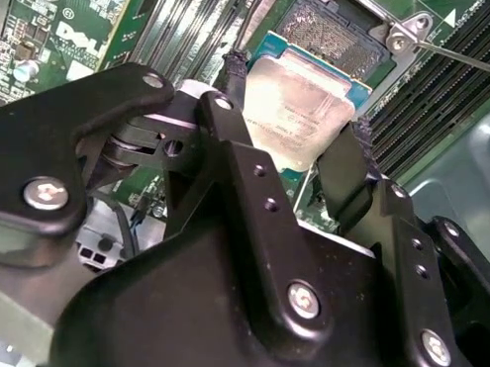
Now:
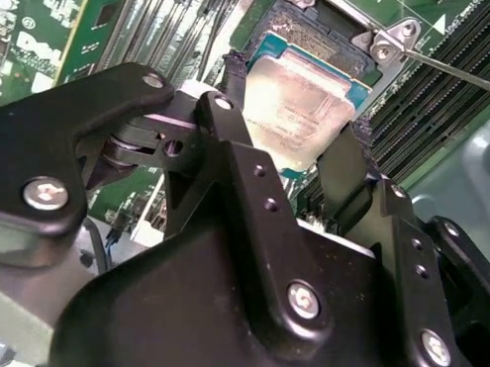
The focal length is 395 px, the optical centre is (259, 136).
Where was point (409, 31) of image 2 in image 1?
[422, 24]
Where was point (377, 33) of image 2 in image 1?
[393, 25]
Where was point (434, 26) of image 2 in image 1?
[445, 19]
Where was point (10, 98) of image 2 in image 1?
[46, 85]
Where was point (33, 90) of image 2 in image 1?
[68, 77]
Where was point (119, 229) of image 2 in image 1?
[143, 210]
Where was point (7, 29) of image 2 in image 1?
[47, 19]
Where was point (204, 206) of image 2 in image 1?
on the gripper
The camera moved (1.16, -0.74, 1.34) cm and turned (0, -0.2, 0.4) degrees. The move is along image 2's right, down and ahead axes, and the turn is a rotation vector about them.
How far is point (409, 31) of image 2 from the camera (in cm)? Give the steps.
In image 1: (422, 24)
Lens distortion: small
Corrected for the turn = (422, 24) rotated by (0, 0.2, -0.4) degrees = (423, 23)
Parallax in x = 423 - 409 = 14 px
Pixels from centre = 423 - 259 = 164 px
Depth = (focal length × move right - pixels from centre × move ahead) / parallax = (395 × 1.16 - 164 × 1.34) / 14 = (458.2 - 219.76) / 14 = 238.44 / 14 = 17.0 cm
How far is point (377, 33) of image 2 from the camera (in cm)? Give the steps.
In image 1: (393, 25)
Lens distortion: small
Corrected for the turn = (393, 25) rotated by (0, 0.2, -0.4) degrees = (394, 24)
Parallax in x = 394 - 377 = 17 px
Pixels from centre = 394 - 259 = 135 px
Depth = (focal length × move right - pixels from centre × move ahead) / parallax = (395 × 1.16 - 135 × 1.34) / 17 = (458.2 - 180.9) / 17 = 277.3 / 17 = 16.3 cm
